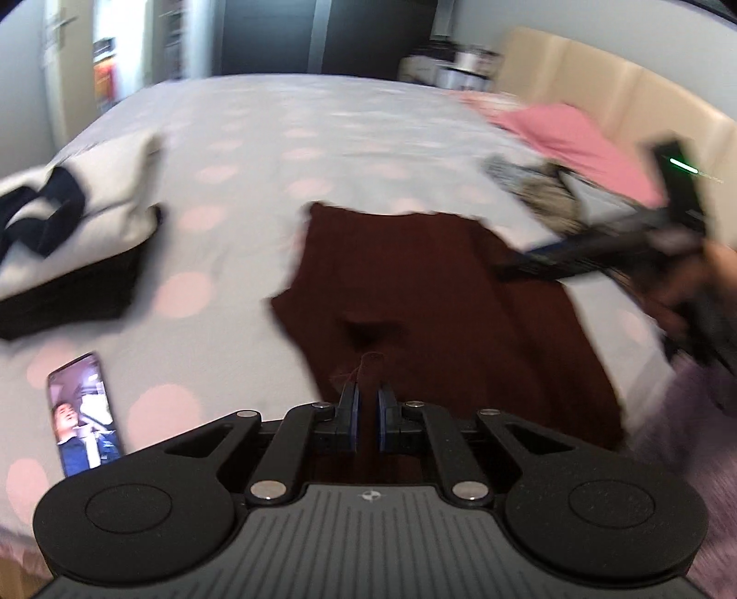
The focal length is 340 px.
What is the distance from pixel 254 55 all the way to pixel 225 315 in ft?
7.984

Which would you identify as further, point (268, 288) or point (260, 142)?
point (260, 142)

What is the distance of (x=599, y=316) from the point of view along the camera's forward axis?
46.2 centimetres

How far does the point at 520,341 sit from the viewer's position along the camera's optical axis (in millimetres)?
390

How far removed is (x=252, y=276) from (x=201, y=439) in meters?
0.334

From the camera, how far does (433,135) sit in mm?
889

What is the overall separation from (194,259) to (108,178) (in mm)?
158

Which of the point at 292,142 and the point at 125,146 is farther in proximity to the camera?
the point at 292,142

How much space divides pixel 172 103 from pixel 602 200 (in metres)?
1.335

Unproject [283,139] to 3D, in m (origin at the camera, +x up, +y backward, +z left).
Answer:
(0.384, -0.698, 0.200)

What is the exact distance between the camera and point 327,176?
1.941ft

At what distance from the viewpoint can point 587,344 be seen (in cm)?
40.6

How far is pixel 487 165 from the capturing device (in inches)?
29.21

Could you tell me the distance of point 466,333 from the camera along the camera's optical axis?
38.2 cm

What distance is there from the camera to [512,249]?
19.66 inches

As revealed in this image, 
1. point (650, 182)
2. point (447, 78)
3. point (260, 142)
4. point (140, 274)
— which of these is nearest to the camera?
point (140, 274)

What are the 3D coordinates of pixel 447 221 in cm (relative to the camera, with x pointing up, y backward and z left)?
(13.9, -53.2, -12.3)

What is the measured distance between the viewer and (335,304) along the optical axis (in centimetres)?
37.1

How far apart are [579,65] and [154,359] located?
1.803m

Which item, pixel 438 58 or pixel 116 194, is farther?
pixel 438 58

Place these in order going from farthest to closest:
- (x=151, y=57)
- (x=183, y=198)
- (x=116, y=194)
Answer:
(x=151, y=57) → (x=183, y=198) → (x=116, y=194)

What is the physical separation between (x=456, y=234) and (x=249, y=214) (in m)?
0.314

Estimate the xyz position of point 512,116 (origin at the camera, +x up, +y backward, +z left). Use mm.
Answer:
(764, -1129, -564)
